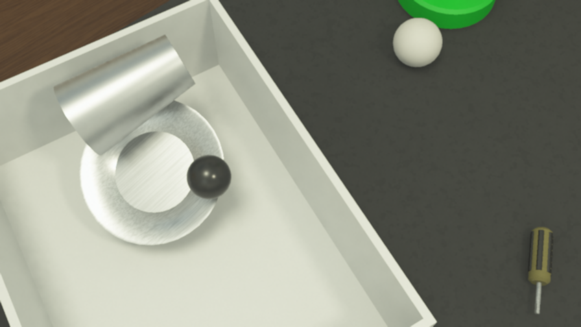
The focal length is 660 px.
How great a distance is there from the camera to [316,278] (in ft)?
2.196

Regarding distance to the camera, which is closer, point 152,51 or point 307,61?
point 152,51

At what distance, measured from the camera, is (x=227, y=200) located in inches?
27.86

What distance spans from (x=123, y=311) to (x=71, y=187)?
0.502ft

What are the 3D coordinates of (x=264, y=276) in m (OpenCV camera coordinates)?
(-0.027, 0.115, 0.670)

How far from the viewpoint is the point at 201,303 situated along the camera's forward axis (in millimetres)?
657

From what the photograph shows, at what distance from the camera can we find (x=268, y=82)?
2.090 feet

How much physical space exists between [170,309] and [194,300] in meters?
0.025

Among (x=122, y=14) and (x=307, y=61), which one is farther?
(x=122, y=14)

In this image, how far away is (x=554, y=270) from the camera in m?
0.678

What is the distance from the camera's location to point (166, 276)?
67.0 cm

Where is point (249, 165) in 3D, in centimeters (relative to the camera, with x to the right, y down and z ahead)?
(-4.5, 0.3, 72.7)

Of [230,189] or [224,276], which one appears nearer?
[224,276]

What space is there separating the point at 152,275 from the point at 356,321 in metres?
0.212

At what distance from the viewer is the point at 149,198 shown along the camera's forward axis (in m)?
0.663

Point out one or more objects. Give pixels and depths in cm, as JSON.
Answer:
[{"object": "ball", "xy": [209, 176], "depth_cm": 60.5}, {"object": "plate", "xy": [150, 178], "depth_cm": 66.5}, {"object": "cup", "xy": [123, 93], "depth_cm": 59.6}]

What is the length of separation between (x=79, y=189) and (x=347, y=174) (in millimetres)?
293

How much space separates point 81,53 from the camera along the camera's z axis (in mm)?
651
